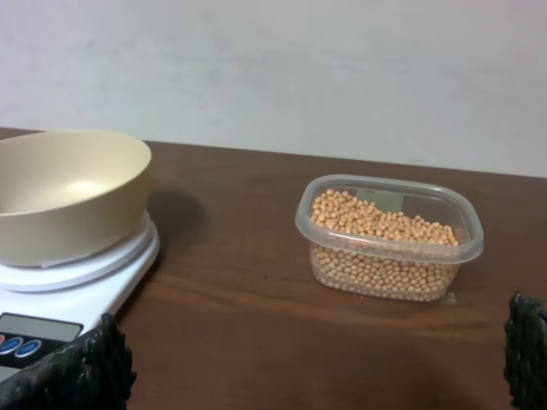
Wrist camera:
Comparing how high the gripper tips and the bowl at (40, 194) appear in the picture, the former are lower.
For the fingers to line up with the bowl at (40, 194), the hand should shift 0.27 m to the left.
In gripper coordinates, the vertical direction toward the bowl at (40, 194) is down.
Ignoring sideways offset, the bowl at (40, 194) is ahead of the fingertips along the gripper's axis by 0.28 m.
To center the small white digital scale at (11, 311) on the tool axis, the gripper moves 0.22 m to the left and 0.12 m down.
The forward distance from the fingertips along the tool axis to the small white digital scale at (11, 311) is 0.16 m.
